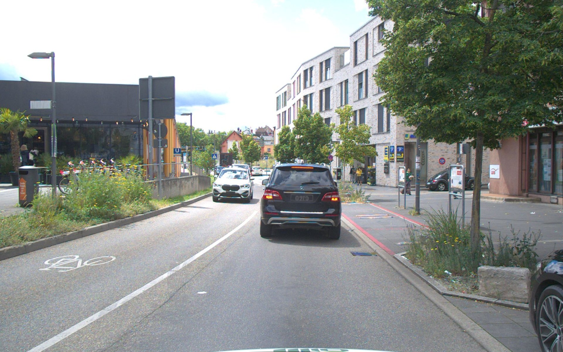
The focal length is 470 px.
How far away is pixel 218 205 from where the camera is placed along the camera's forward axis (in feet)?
66.6

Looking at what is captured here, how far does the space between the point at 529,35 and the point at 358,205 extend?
14639mm

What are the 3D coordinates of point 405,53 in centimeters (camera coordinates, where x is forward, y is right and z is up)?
(838, 210, 201)

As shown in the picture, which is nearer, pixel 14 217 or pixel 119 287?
pixel 119 287

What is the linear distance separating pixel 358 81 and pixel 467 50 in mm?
40558

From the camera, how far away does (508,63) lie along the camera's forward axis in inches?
278

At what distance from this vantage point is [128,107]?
22.2m

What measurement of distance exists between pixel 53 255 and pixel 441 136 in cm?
696

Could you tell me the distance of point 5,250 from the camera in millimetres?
8030

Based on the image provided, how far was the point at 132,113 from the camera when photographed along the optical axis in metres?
22.2

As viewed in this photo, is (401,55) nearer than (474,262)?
No

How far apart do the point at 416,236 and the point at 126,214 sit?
7955mm

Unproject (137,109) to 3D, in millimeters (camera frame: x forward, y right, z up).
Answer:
(22243, -6975, 2866)

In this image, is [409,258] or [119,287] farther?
[409,258]

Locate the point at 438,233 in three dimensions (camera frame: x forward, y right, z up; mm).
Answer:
(7987, 2573, -972)

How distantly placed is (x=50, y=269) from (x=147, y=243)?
2.61m

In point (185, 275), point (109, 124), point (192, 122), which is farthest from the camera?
point (192, 122)

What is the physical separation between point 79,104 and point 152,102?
3486 millimetres

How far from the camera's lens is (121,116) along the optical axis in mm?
22226

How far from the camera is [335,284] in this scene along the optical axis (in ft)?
21.9

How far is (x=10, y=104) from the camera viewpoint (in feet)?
69.3

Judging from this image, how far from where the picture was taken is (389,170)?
131 ft

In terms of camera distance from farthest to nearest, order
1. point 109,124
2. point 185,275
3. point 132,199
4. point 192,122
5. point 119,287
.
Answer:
point 192,122, point 109,124, point 132,199, point 185,275, point 119,287
